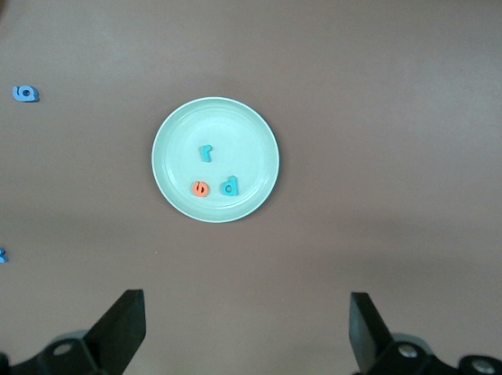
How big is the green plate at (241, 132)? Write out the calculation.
Actual size ~ 20.1 cm
Opposite edges: (151, 160), (279, 160)
Size in pixels = 279 - 151 = 128 px
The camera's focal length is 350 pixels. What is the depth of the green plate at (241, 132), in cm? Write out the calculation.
Distance = focal length * actual size / size in pixels = 350 * 20.1 / 128 = 55.0 cm
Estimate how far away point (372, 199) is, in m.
0.587
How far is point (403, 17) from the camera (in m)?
0.544
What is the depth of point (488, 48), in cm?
55.5
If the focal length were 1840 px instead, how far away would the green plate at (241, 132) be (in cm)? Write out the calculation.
Distance = focal length * actual size / size in pixels = 1840 * 20.1 / 128 = 288.9 cm
